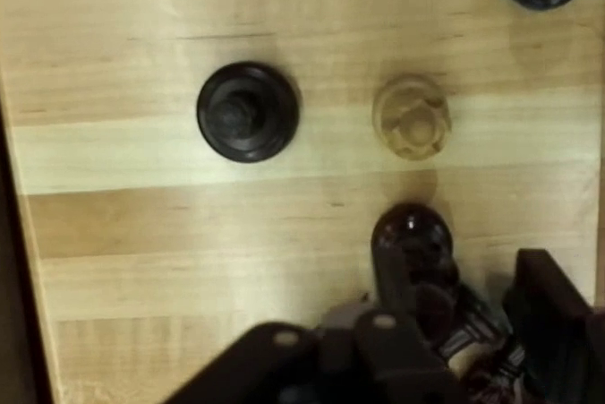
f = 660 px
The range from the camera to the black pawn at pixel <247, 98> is 8.9 in.
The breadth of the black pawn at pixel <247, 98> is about 1.4 in.
